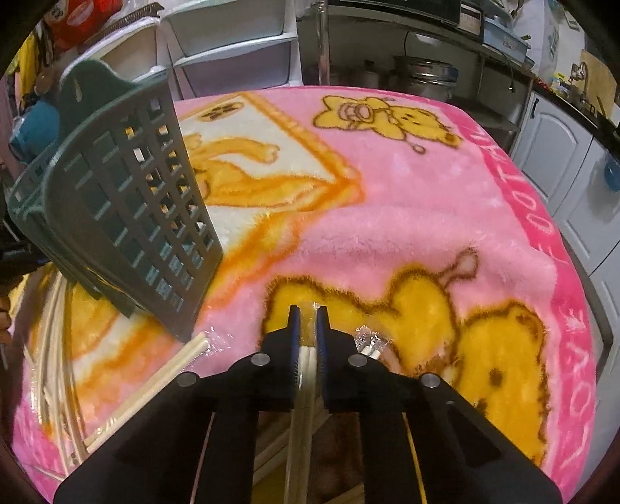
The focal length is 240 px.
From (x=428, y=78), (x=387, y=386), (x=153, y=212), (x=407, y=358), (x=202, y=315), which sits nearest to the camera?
(x=387, y=386)

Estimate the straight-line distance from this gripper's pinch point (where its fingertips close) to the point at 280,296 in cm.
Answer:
2.4

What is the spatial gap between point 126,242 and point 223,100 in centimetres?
47.1

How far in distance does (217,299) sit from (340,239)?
0.087m

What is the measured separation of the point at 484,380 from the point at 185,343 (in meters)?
0.183

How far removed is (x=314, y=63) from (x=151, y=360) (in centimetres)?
108.2

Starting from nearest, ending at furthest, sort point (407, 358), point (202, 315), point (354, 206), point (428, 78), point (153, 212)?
point (153, 212)
point (407, 358)
point (202, 315)
point (354, 206)
point (428, 78)

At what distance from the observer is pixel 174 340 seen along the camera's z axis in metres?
0.125

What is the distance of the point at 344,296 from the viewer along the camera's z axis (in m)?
0.139

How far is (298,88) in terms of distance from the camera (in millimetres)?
404

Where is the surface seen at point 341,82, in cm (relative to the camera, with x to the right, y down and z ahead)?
(13.3, -66.8, 74.0)

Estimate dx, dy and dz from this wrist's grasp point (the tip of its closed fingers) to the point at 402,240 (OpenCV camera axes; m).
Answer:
(0.061, -0.046, 0.017)

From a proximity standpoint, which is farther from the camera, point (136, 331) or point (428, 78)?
point (428, 78)

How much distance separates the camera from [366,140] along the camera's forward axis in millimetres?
249

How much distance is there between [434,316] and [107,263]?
6.59 inches

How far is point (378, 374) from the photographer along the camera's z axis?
0.237 feet

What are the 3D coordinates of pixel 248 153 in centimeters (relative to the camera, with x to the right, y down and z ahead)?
(-6.6, -11.3, 24.2)

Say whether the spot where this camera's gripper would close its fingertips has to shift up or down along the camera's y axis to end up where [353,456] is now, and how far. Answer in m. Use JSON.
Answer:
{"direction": "down", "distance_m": 0.064}

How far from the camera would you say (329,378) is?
0.237ft

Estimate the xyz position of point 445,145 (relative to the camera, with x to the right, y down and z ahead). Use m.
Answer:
(0.178, -0.141, 0.247)

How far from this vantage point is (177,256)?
11.1cm

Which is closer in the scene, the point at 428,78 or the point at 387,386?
the point at 387,386

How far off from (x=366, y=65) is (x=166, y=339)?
3.478ft

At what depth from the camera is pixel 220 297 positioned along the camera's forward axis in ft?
0.465

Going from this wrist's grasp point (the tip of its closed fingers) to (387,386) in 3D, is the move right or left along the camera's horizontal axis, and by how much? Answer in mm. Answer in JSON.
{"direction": "right", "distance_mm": 25}

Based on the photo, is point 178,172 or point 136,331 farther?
point 136,331

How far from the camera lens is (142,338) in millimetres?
125
